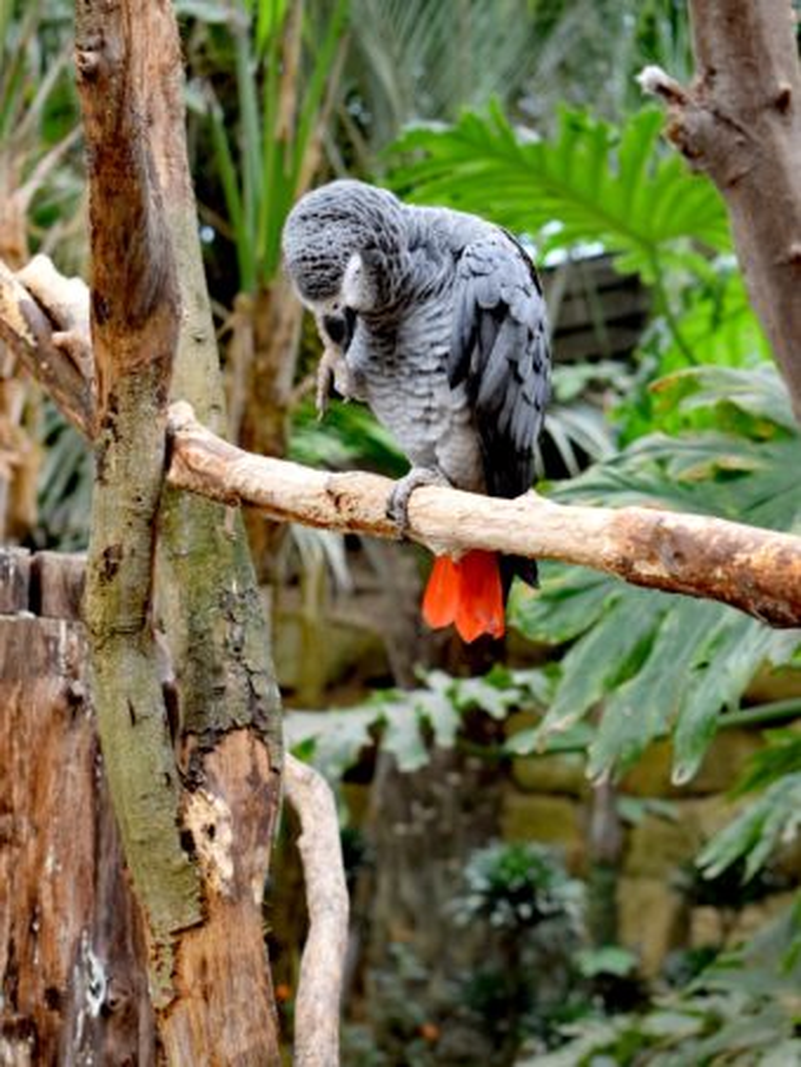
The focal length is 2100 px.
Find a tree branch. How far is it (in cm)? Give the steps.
Pixel: (319, 917)
Edges: (309, 766), (323, 1065)
Span in the image = sqrt((323 - 309)^2 + (1065 - 766)^2) = 299 px
Physical span ≈ 21.9 cm
Distance = focal length * physical span / span in the image = 2100 * 21.9 / 299 = 153.8 cm
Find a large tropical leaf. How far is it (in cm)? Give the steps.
Pixel: (568, 184)
Edges: (396, 149), (724, 215)
Span in the image = sqrt((724 - 396)^2 + (215 - 149)^2) = 335 px
Physical span ≈ 36.4 cm
Distance = focal length * physical span / span in the image = 2100 * 36.4 / 335 = 228.2 cm
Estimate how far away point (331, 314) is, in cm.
142.7
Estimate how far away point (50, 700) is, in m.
1.484
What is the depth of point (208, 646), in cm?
143.6
